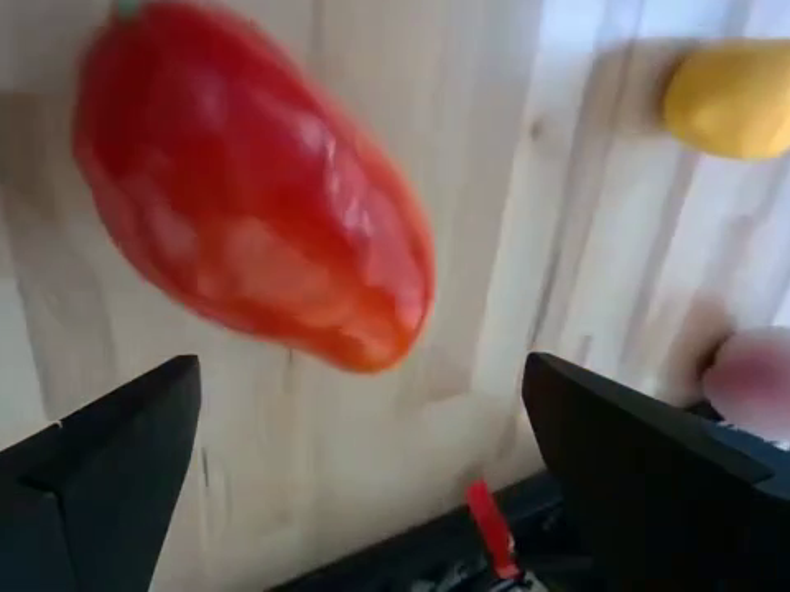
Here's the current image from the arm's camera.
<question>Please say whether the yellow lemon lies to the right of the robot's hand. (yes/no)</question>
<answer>Yes</answer>
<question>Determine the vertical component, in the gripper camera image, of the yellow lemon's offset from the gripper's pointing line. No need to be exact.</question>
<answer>59 millimeters up</answer>
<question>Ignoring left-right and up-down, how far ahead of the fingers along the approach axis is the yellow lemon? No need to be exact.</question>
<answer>138 millimeters</answer>
